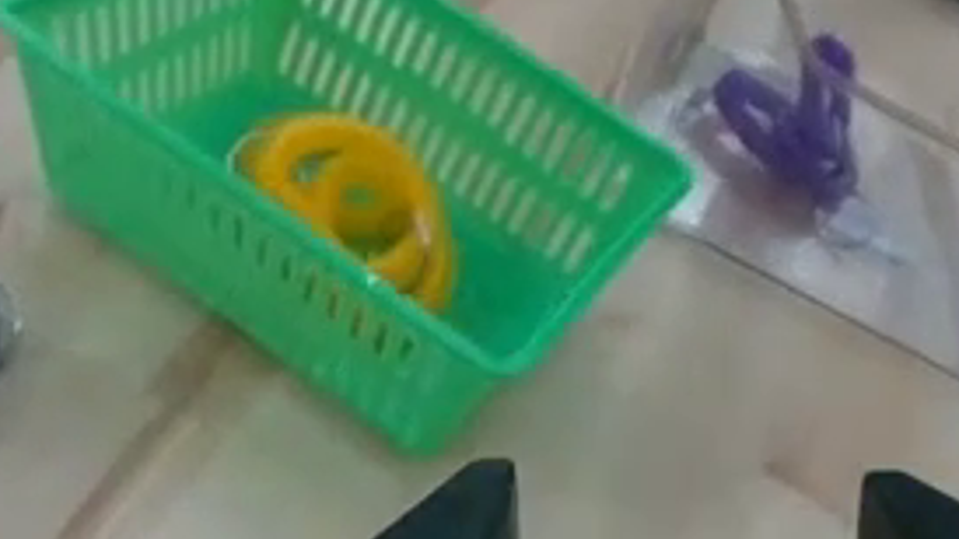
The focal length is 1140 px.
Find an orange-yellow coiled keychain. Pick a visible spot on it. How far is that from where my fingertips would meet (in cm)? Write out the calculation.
Where the fingertips would meet: at (707, 519), depth ≈ 11.0 cm
Orange-yellow coiled keychain: at (348, 197), depth ≈ 32.9 cm
Ahead = object depth − fingertip depth = 32.9 − 11.0 = 21.9 cm
Right of the fingertips ≈ -8.4 cm
Down from the fingertips ≈ -5.5 cm
Distance = √(ahead² + right² + down²) = √(21.9² + (-8.4)² + (-5.5)²) = 24.1 cm
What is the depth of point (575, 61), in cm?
46.0
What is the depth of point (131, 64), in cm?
31.5
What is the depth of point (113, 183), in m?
0.28
